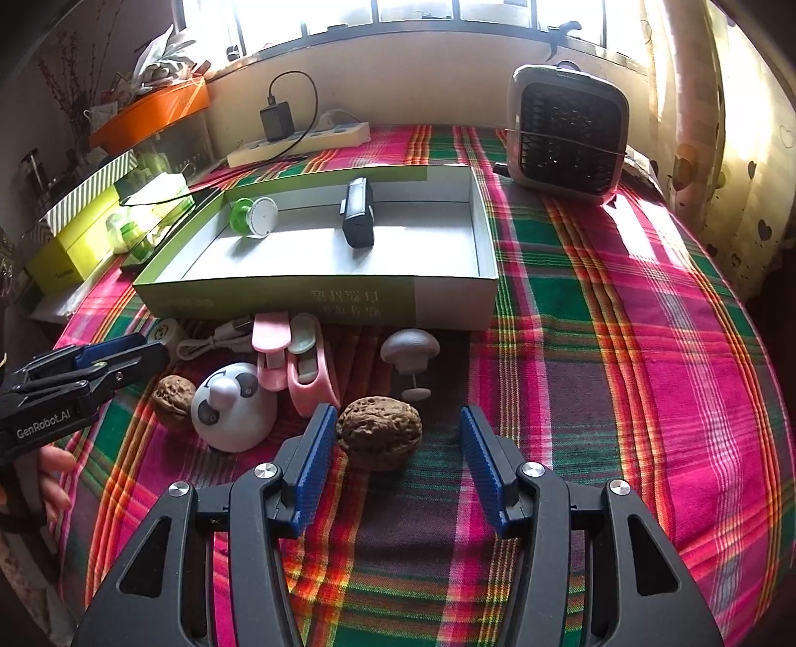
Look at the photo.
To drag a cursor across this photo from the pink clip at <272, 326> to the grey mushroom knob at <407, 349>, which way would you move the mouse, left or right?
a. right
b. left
a
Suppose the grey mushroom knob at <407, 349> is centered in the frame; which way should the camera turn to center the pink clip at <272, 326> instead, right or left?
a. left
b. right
a
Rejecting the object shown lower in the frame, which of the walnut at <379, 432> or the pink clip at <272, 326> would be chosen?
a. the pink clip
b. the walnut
a
